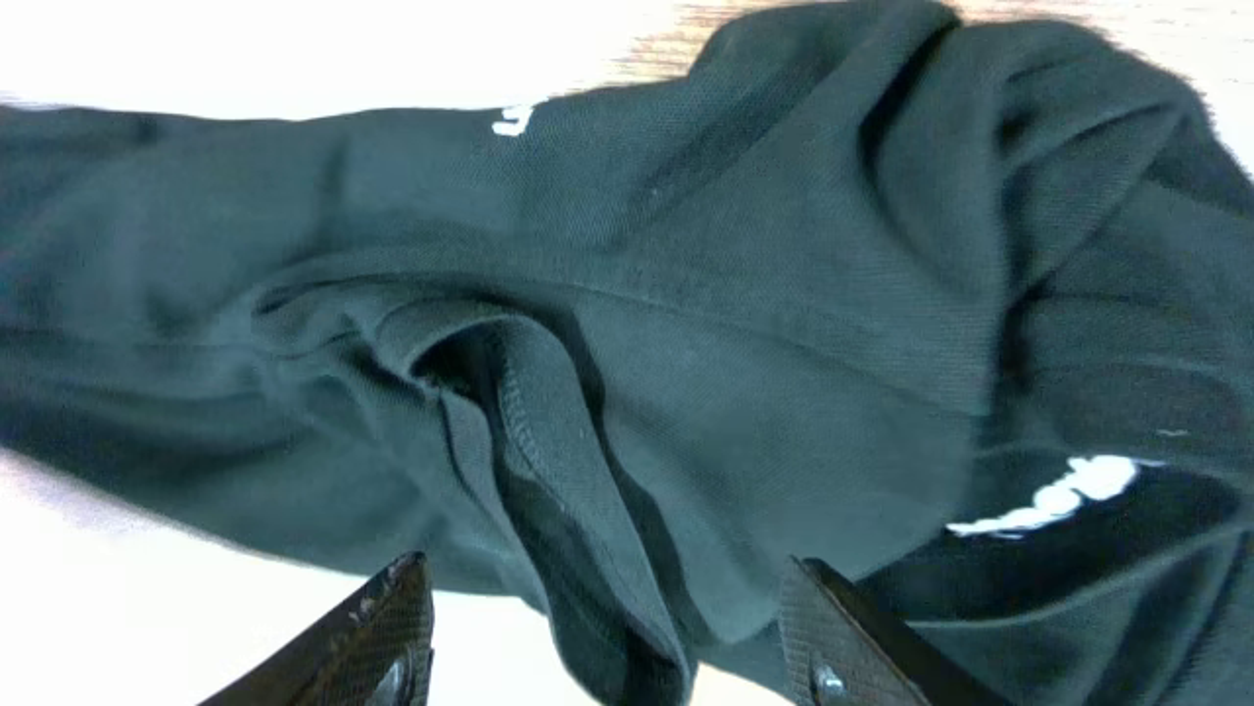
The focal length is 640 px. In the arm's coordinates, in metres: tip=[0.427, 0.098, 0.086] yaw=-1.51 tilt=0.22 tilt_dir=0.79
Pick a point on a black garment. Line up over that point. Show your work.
Black garment: pixel (669, 342)
Where the gripper would land: (664, 412)
Offset right in the picture ≈ 0.001 m
Offset up in the picture ≈ 0.019 m
Picture right, in the arm's axes = (cos(yaw), sin(yaw)) = (cos(-1.51), sin(-1.51)) = (0.061, -0.998)
Picture up, in the arm's axes = (-sin(yaw), cos(yaw)) = (0.998, 0.061)
Move = offset right · picture right + offset up · picture up = 0.001 · (0.061, -0.998) + 0.019 · (0.998, 0.061) = (0.019, 0.000) m
Goal = tip + move = (0.427, 0.098) + (0.019, 0.000) = (0.446, 0.098) m
Distance to move = √(0.019² + 0.000²) = 0.019 m
Lined up to begin with (within 0.02 m)? 0.019 < 0.02, so yes
